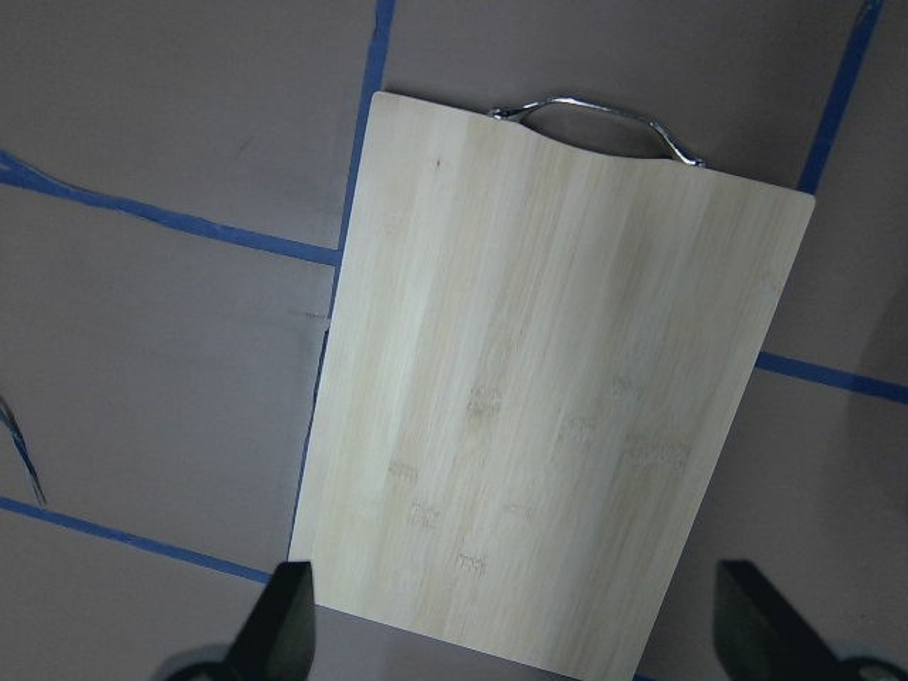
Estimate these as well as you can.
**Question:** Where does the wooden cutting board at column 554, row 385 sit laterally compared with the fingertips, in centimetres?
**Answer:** Right 4 cm

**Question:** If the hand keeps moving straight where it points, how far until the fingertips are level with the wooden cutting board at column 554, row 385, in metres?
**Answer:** About 0.23 m

